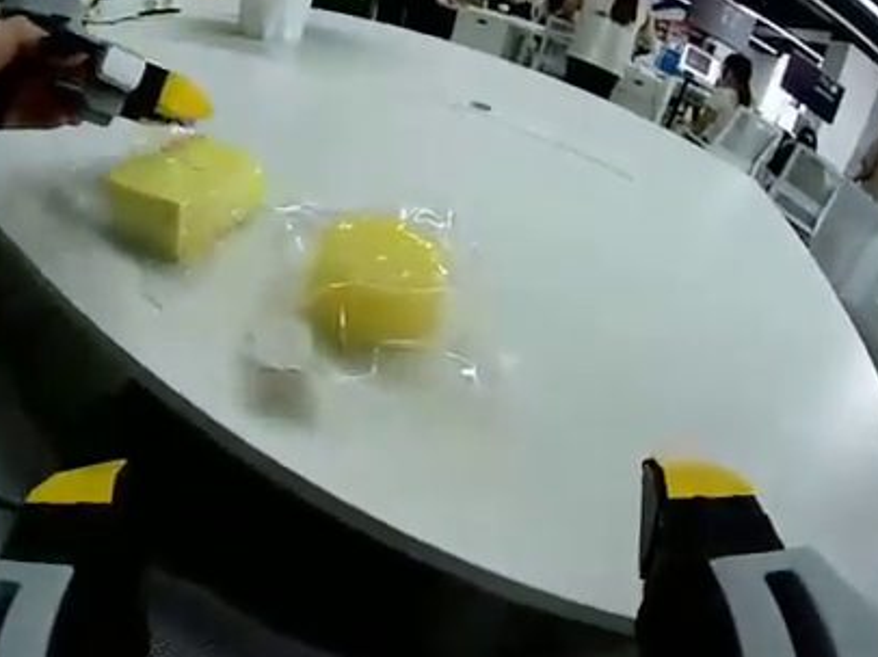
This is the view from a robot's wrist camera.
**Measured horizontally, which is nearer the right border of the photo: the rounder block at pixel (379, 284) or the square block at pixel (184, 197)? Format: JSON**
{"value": "the rounder block"}

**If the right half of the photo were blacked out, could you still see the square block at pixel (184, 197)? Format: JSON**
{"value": "yes"}

